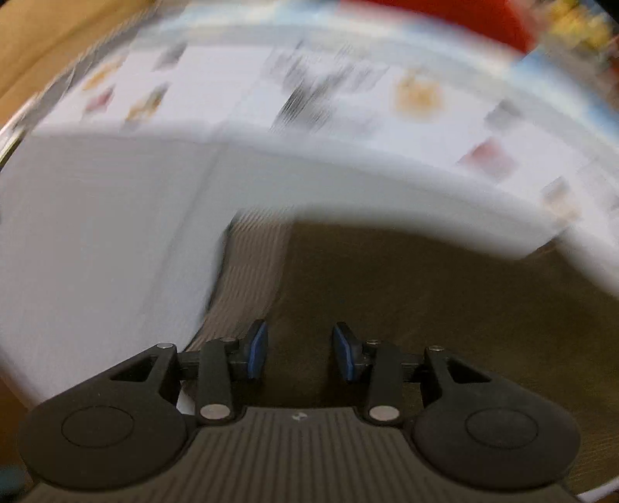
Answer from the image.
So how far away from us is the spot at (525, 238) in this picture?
0.244 m
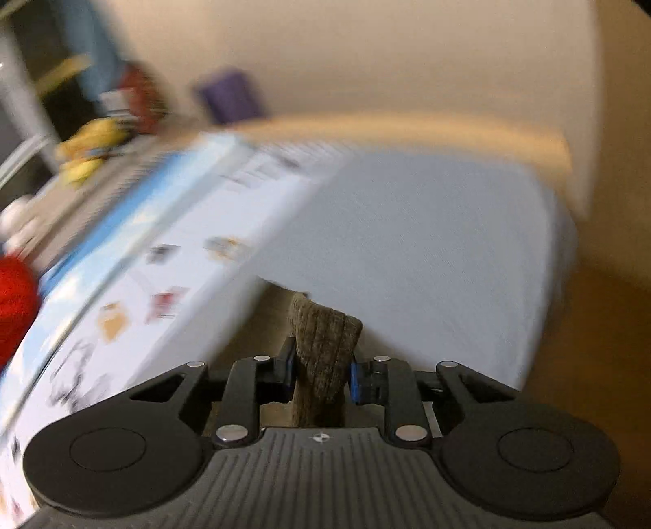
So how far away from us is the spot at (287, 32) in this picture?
0.806 m
